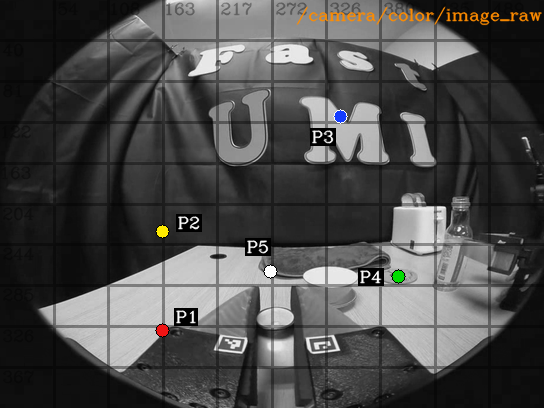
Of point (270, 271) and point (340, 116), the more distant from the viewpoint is point (340, 116).
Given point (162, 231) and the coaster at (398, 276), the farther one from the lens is point (162, 231).
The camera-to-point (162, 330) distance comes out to 6.0 inches.
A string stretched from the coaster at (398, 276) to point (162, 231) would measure 29.6 inches.
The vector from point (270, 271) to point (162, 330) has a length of 11.0 inches.
